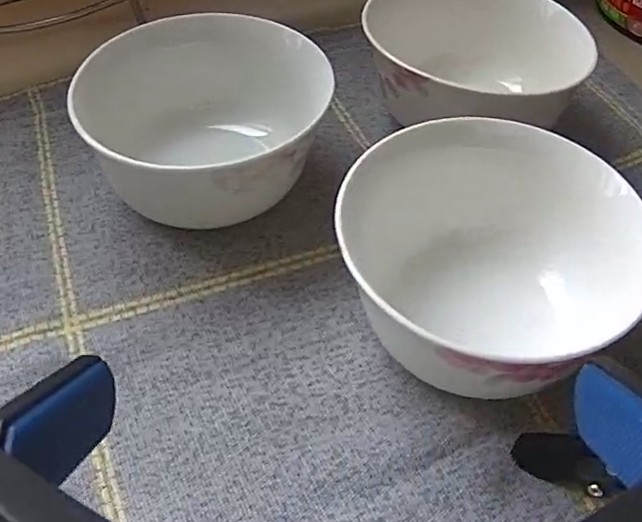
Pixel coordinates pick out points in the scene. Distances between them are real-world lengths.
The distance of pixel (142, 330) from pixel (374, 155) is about 0.107 metres.
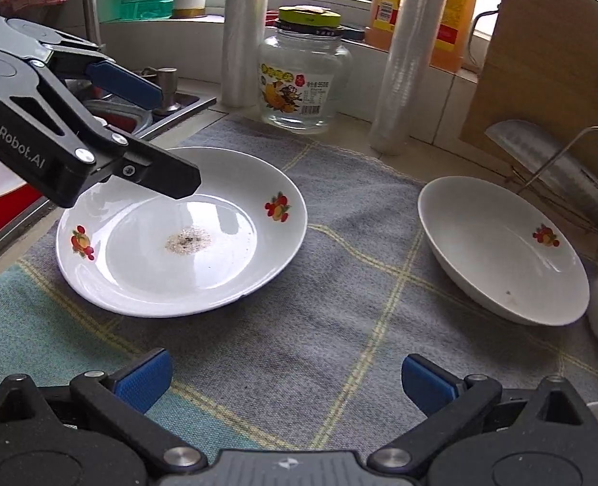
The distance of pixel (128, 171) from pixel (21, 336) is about 0.157 metres.
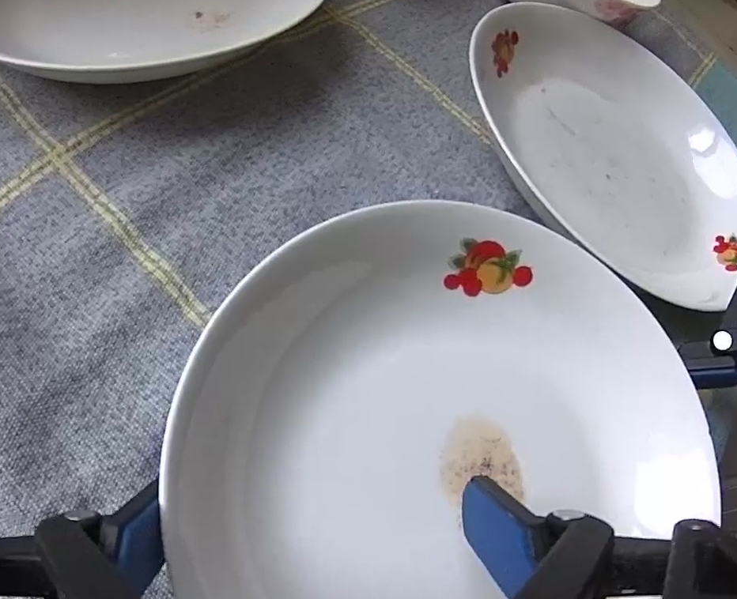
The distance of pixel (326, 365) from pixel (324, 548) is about 0.052 metres.
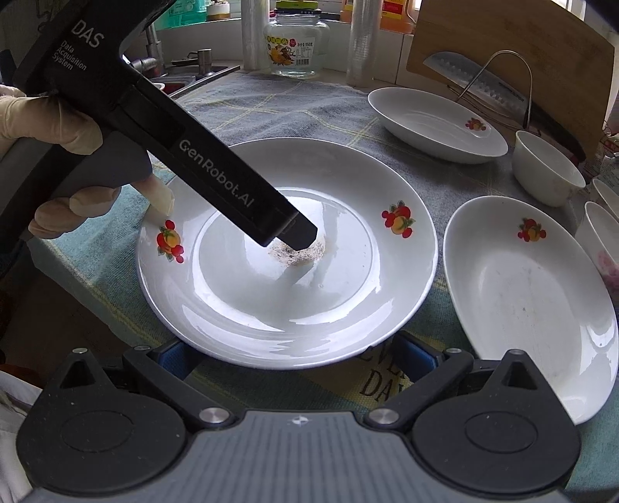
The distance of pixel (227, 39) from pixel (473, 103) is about 0.540 metres.
